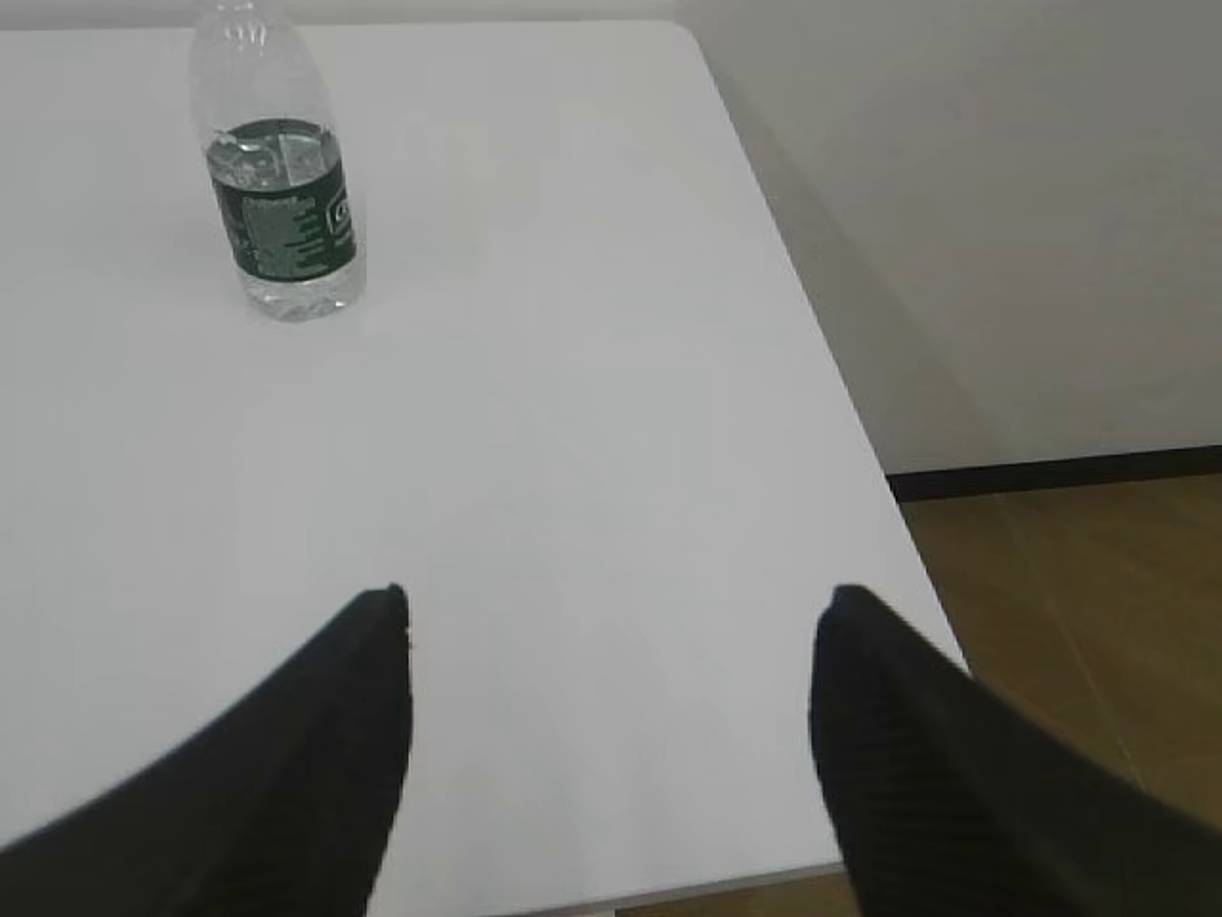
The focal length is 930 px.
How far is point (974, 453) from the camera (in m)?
1.30
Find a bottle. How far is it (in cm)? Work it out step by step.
Position in the image: (260, 109)
Edge pixels: (211, 170), (335, 138)
Size in the image = sqrt((335 - 211)^2 + (170 - 138)^2) = 128 px
Real size: about 5.6 cm
Distance from the camera = focal length * real size / size in the image = 930 * 5.6 / 128 = 40.7 cm
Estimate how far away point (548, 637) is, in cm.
38.2
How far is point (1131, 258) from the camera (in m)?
1.02
